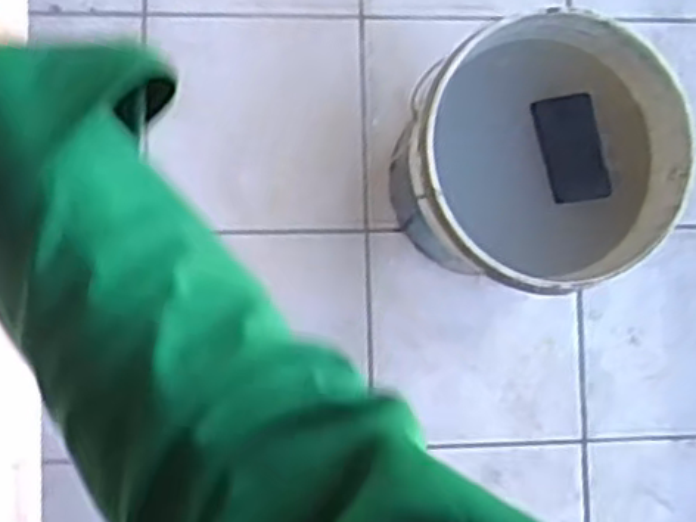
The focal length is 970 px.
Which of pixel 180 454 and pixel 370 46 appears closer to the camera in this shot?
pixel 180 454

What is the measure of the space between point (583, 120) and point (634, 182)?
9.6cm

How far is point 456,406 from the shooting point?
1420 millimetres

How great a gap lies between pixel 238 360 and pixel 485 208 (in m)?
0.871

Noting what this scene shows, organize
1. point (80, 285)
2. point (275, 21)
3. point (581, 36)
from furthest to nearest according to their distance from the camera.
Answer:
point (275, 21) > point (581, 36) > point (80, 285)

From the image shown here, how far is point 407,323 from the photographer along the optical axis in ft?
4.569

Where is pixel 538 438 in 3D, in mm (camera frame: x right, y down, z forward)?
(277, 258, 1429)

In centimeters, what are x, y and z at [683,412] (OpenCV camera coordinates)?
(50.0, 22.6, 147.7)

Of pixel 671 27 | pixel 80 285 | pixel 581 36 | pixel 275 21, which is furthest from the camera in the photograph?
pixel 671 27

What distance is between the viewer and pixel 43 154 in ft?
1.061

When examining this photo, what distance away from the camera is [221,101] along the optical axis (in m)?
1.379

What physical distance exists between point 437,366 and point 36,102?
1.127 meters

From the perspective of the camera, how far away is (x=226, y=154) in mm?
1387

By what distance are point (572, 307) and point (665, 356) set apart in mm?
173

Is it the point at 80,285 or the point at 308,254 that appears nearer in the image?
the point at 80,285

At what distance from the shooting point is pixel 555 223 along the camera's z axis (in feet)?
3.974

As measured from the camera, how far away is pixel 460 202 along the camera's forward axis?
3.794ft

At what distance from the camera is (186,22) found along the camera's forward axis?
4.432 ft

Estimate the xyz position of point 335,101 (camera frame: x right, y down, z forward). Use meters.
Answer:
(-0.018, -0.226, 1.379)

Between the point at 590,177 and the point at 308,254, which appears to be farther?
the point at 308,254

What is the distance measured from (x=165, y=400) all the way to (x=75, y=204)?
0.241 ft

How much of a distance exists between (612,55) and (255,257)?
0.552 meters

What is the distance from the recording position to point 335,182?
1382 millimetres
